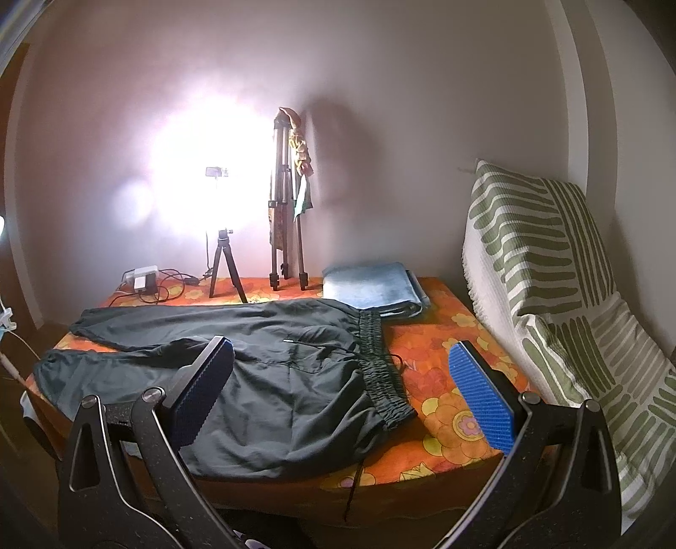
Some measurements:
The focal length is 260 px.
measured depth of pixel 453,328: 55.0 cm
the gathered waistband depth value: 37.8 cm
distance the glaring lamp at 224,245 to pixel 426,303: 53.4 cm
farther target (pixel 308,253, pixel 315,341): pixel 308,253
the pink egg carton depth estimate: not found
